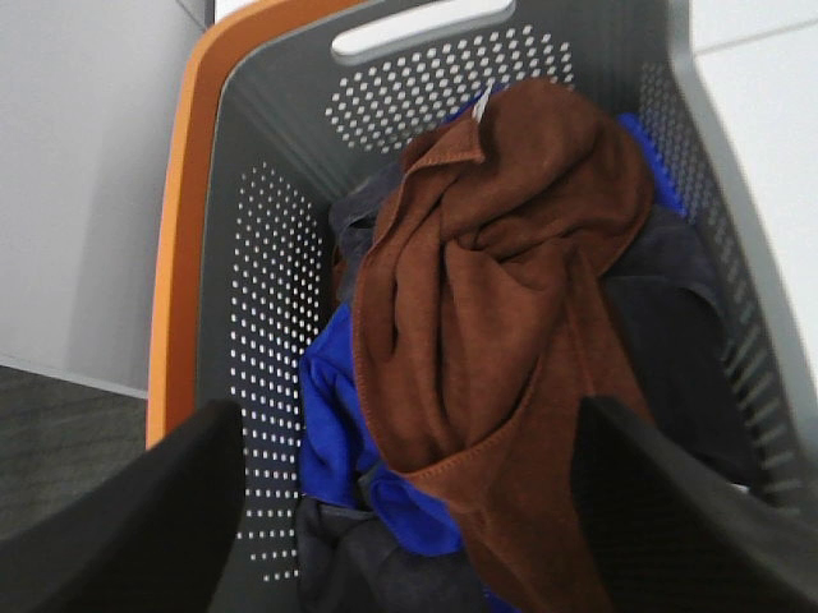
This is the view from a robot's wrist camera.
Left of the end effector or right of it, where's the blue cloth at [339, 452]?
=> left
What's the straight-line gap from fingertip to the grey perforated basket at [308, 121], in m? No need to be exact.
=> 0.35
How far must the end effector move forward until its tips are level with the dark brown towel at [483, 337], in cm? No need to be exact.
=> 16
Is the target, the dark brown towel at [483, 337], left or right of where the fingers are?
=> right
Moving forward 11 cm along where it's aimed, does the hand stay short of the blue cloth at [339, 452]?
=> Yes.
